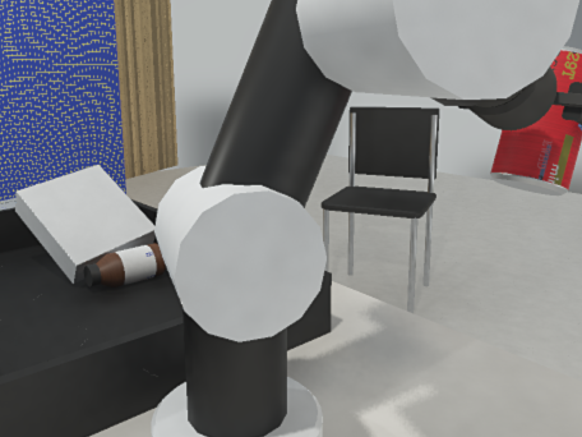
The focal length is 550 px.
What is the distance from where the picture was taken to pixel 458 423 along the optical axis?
50.7 cm

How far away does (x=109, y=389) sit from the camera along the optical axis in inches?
19.30

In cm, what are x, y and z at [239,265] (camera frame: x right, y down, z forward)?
(-3.5, 3.1, 37.1)

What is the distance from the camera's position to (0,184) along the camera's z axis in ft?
3.963

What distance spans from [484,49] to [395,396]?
382 millimetres

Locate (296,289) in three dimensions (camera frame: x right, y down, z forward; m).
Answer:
(0.004, 0.049, 0.391)

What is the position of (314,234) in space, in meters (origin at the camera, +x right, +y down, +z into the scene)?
(0.016, 0.011, 0.385)

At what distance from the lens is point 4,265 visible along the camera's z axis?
0.898 meters

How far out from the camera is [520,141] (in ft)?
1.582

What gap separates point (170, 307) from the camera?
73.9cm

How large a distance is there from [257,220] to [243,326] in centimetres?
7.5

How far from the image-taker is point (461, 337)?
0.664 m

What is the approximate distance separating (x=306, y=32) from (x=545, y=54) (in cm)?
13.6

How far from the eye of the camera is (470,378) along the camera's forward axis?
22.77 inches

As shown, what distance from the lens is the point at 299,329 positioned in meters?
0.639
